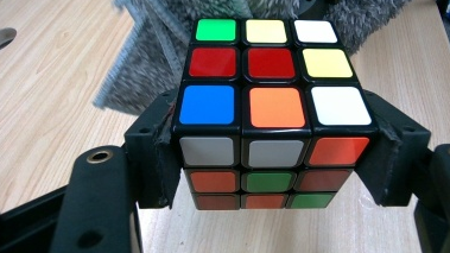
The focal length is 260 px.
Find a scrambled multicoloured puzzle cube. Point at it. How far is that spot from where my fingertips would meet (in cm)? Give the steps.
Where the fingertips would meet: pixel (271, 126), depth ≈ 11.2 cm
Scrambled multicoloured puzzle cube: pixel (273, 112), depth ≈ 7.8 cm
Forward = object depth − fingertip depth = 7.8 − 11.2 = -3.4 cm
Right of the fingertips ≈ -0.3 cm
Down from the fingertips ≈ -0.6 cm
Total distance = √(forward² + right² + down²) = √((-3.4)² + (-0.3)² + (-0.6)²) = 3.5 cm
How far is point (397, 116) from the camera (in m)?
0.08
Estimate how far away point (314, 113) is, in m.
0.08
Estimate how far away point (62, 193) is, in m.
0.07
